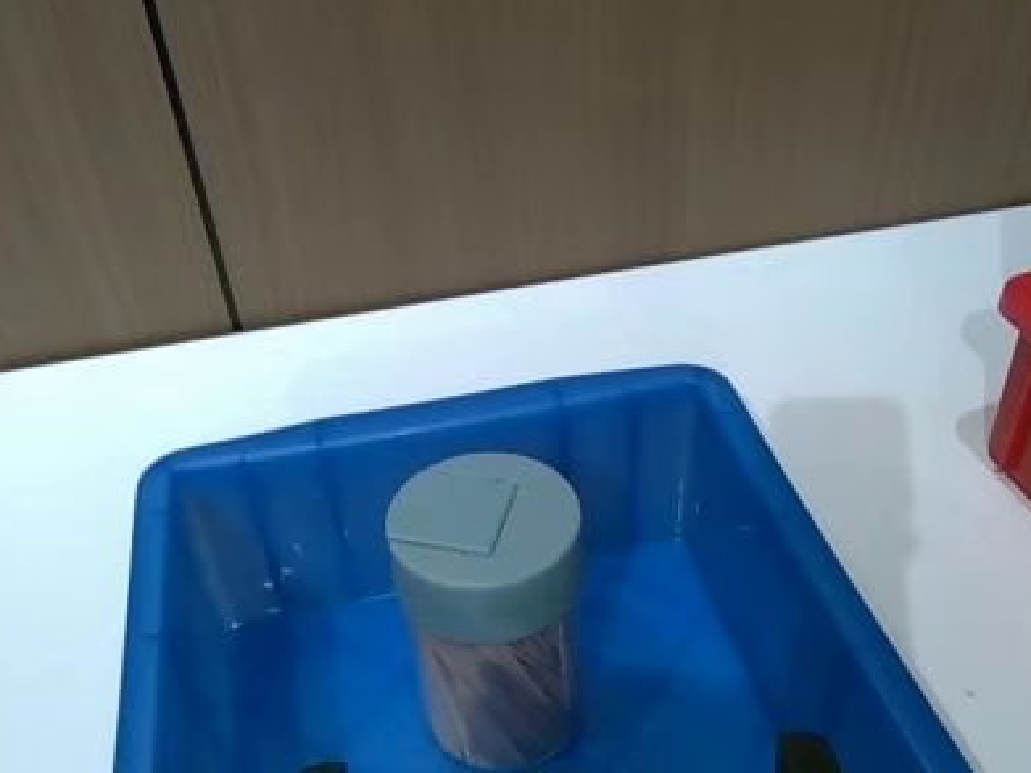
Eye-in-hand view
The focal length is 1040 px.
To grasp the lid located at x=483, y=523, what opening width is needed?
4.5 cm.

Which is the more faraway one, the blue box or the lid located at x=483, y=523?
The blue box.

